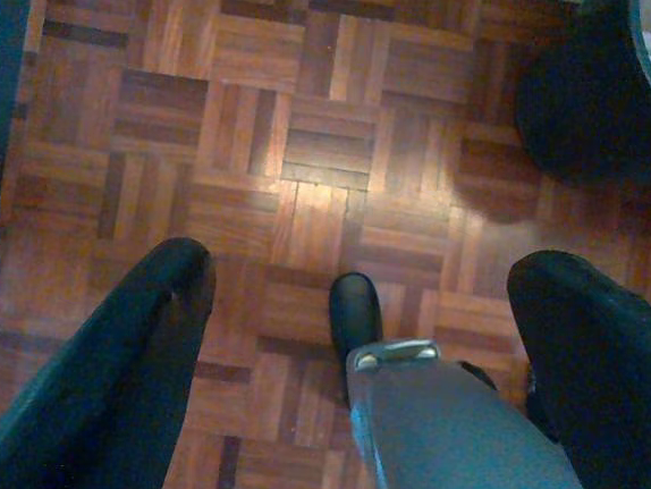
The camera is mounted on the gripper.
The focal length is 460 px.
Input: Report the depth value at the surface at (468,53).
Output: 64.7 centimetres.
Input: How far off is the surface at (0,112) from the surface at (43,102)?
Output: 5.3 centimetres.
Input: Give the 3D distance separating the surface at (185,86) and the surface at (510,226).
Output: 49.8 centimetres.
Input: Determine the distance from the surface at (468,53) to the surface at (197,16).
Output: 38.4 centimetres.
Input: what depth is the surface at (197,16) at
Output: 64.4 centimetres.
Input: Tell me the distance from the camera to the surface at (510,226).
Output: 65.2 centimetres.
